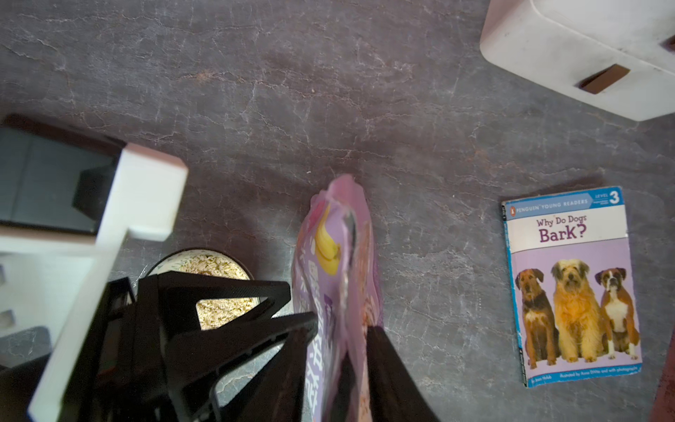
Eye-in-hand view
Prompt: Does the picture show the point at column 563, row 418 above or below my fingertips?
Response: below

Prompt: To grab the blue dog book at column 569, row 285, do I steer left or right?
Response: right

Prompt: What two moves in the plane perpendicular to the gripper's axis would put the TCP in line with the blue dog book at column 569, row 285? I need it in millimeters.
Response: 309 mm to the right, 138 mm down

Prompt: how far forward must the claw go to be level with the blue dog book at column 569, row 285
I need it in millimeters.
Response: 175 mm

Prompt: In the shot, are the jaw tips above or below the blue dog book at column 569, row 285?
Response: below

